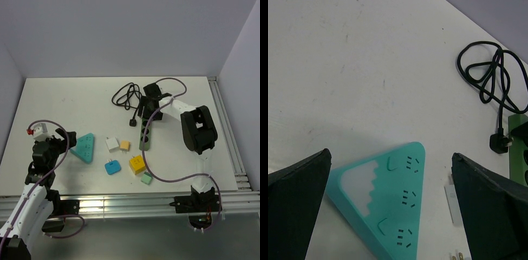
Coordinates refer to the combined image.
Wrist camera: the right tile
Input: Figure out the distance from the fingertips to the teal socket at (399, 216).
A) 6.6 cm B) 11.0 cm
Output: B)
